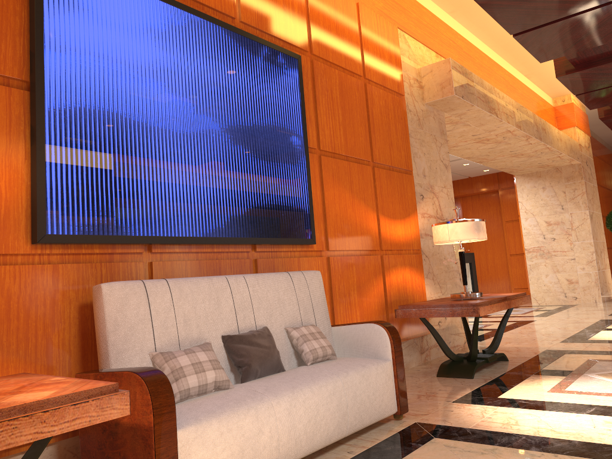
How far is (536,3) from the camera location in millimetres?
4984

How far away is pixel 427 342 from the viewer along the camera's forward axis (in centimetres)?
519

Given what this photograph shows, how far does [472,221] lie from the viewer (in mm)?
4415

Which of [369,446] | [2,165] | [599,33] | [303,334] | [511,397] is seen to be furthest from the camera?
[599,33]

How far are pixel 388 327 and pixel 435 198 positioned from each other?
287cm

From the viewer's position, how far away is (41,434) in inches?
57.1

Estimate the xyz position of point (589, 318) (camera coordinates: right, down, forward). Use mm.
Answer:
(4147, 1608, 7744)

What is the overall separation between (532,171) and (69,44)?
10.2m

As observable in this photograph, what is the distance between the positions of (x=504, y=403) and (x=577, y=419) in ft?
1.68

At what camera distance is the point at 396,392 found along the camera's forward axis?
124 inches

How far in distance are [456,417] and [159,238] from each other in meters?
2.02

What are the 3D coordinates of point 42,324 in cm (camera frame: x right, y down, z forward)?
(-117, 52, 234)

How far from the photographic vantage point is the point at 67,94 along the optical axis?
8.33ft

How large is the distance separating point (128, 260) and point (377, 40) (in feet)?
11.5

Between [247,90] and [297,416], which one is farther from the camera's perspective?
[247,90]

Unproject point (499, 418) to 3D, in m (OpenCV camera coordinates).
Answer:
(1.12, 1.22, 3.07)

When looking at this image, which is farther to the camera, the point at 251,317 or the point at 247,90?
the point at 247,90

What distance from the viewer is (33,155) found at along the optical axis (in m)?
2.39

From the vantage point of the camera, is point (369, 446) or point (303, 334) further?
point (303, 334)

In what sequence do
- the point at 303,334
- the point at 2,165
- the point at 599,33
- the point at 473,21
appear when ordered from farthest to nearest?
the point at 473,21 → the point at 599,33 → the point at 303,334 → the point at 2,165

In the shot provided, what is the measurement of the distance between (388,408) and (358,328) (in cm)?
51

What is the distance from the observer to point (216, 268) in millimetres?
3175

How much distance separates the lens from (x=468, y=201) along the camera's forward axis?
1366 cm
